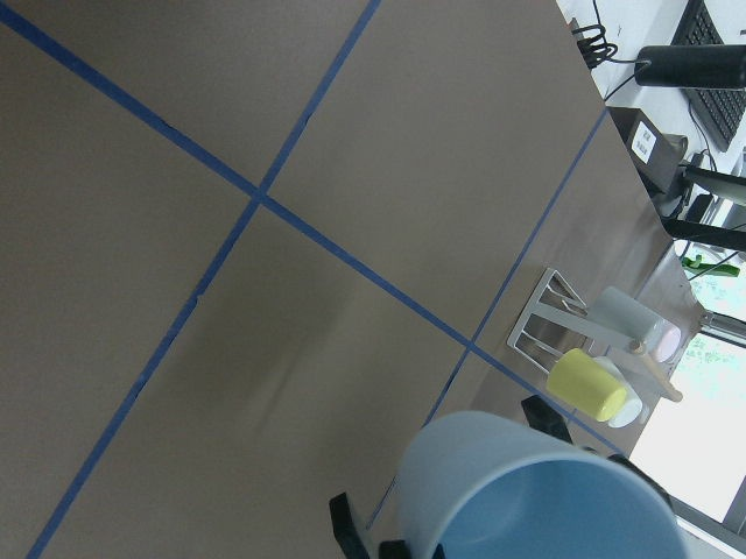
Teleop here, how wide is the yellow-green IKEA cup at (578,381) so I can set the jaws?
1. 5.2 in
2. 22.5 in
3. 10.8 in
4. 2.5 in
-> 4
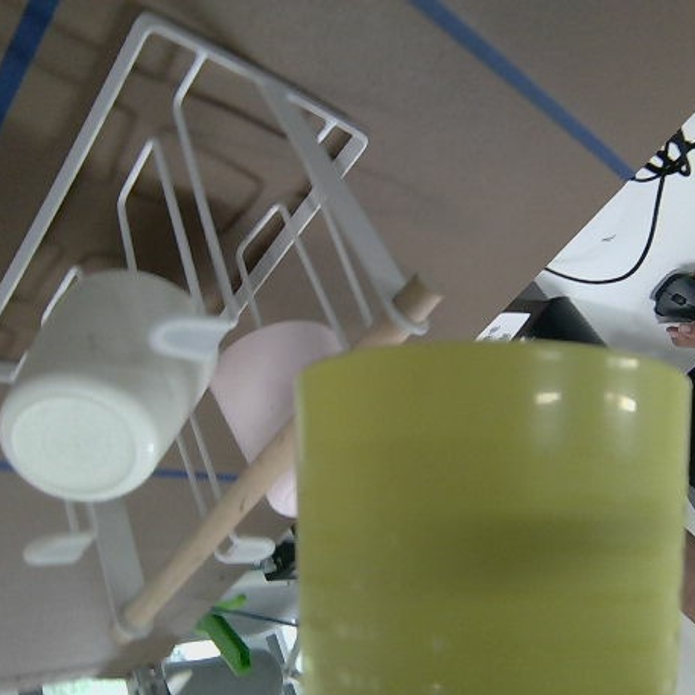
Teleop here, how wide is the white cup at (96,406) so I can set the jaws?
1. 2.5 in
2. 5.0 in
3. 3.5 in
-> 1
